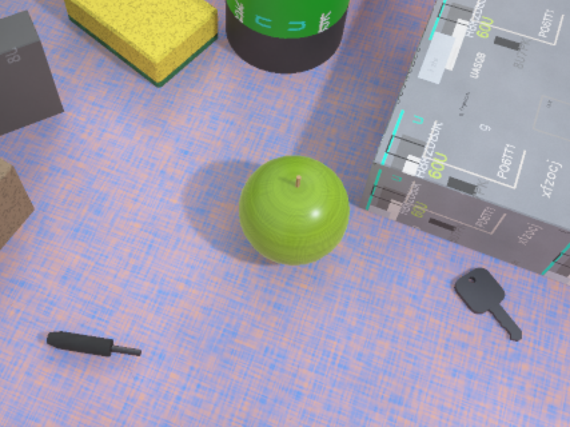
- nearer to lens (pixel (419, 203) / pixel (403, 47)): Pixel (419, 203).
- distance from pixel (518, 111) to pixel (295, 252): 0.16m.
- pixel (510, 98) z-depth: 0.48m.
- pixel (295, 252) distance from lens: 0.45m.
